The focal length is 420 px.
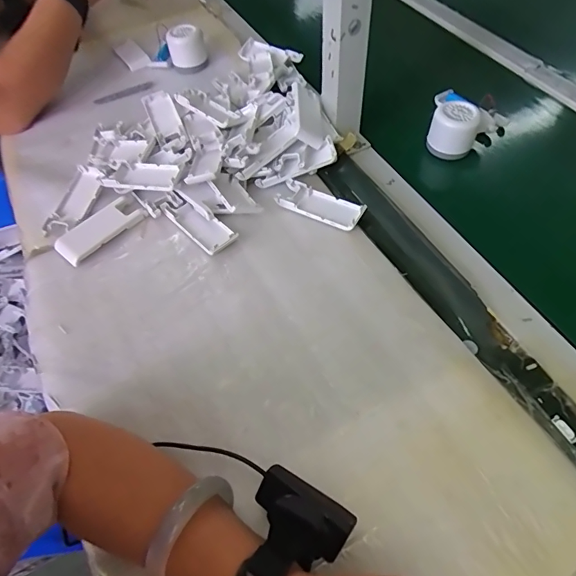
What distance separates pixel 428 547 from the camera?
305 mm

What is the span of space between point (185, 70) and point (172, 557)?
681 mm

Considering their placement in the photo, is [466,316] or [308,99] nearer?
[466,316]

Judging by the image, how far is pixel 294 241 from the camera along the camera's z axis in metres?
0.48

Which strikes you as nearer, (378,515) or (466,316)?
(378,515)

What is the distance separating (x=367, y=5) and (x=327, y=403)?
0.43m

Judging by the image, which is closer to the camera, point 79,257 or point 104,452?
point 104,452

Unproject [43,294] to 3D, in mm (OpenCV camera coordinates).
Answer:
(-259, 7, 450)

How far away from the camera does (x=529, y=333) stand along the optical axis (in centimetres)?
40.9

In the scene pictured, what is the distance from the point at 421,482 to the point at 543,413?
0.13 m

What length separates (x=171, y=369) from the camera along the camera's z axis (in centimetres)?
39.6

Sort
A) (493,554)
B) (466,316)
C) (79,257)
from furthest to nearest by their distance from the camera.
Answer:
(79,257) > (466,316) > (493,554)

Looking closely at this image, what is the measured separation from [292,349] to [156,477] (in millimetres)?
159

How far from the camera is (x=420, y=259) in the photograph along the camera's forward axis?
45.9 cm

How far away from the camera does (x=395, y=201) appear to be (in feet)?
1.69

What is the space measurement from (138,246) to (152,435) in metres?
0.22

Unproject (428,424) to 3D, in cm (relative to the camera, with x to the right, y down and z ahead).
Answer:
(11.8, 11.4, 35.5)

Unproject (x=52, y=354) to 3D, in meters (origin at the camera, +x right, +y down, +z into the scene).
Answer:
(-0.226, 0.063, 0.408)

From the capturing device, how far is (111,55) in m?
0.71

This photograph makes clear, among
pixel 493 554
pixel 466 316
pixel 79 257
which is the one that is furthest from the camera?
pixel 79 257

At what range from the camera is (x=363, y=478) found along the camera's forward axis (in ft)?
1.10

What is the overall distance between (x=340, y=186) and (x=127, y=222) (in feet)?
0.88

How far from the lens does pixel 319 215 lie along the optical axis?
1.629 feet
